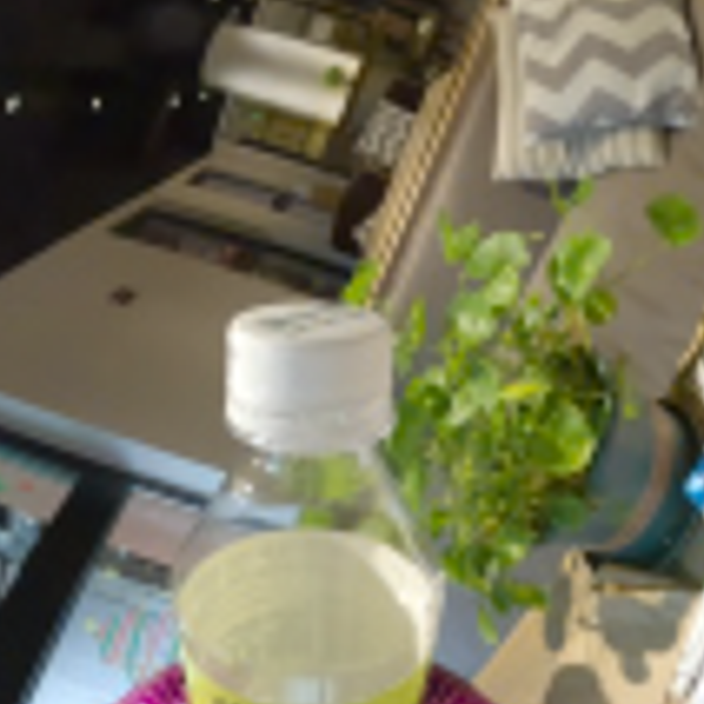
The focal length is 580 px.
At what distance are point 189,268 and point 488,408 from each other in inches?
126.86

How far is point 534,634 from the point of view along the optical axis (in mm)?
493

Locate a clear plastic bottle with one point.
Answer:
(302, 627)

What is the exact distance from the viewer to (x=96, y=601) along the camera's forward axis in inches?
48.31

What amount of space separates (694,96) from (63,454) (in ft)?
6.248

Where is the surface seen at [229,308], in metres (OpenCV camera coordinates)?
(-0.632, -0.234, 2.971)

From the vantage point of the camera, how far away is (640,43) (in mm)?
868

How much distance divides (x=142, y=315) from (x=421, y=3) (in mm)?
4640

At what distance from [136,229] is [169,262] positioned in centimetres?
80.1

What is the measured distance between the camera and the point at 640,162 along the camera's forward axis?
96.1 centimetres

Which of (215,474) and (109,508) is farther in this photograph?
(215,474)

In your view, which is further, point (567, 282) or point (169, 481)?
point (169, 481)

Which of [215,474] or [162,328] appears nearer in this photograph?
[215,474]

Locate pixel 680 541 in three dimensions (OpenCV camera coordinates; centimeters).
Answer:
(24.2, 12.7, 35.6)

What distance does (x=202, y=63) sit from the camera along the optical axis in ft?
14.750

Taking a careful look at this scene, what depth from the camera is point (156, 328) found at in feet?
8.064

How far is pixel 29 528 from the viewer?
1332 mm

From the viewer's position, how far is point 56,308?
7.541 ft

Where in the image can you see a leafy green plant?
[514,361]
